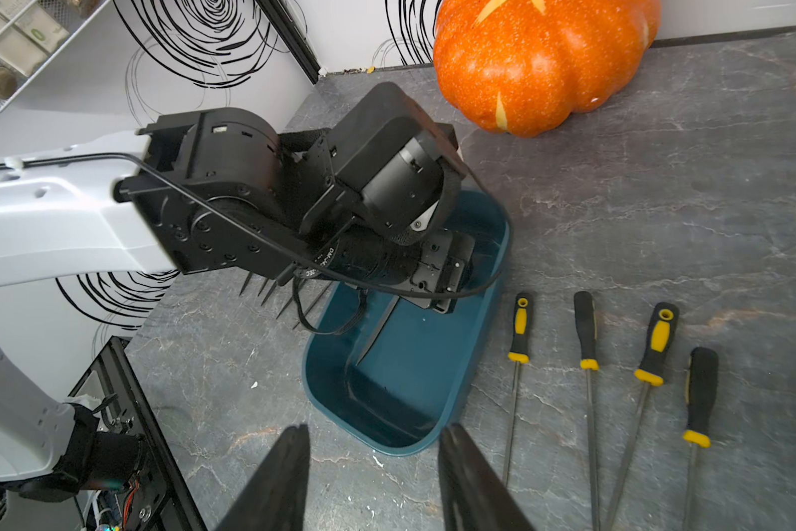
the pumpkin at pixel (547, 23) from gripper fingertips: 14.8in
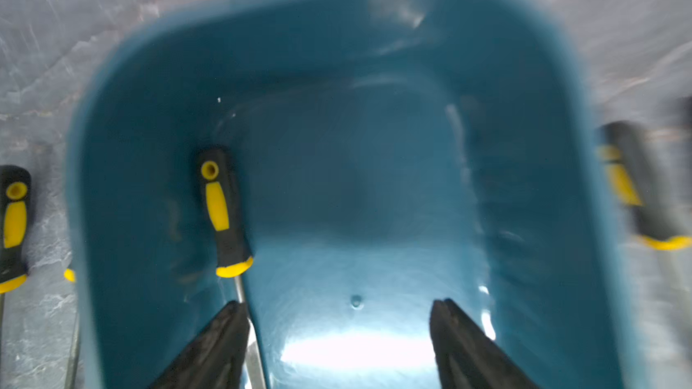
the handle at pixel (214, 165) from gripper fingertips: 3.4in
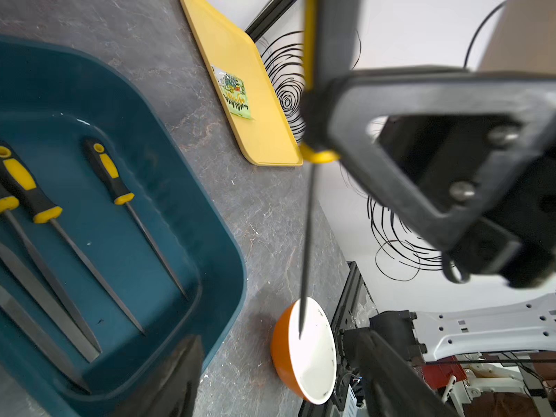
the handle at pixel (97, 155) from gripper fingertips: 9.0in
